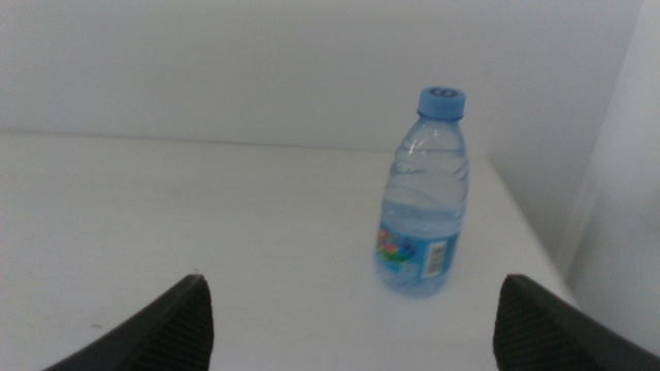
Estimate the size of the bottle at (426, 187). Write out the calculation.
Actual span ~ 16.2 cm
Opposite edges: (405, 294), (447, 88)
Span in pixels = sqrt((447 - 405)**2 + (294 - 88)**2) = 210 px
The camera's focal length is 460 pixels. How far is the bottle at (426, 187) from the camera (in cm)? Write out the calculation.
Depth = focal length * actual span / span in pixels = 460 * 16.2 / 210 = 35.5 cm
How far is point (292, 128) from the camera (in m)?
0.63
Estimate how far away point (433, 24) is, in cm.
56.6
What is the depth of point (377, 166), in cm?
60.4
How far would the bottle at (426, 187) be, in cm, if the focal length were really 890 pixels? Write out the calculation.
Depth = focal length * actual span / span in pixels = 890 * 16.2 / 210 = 68.7 cm
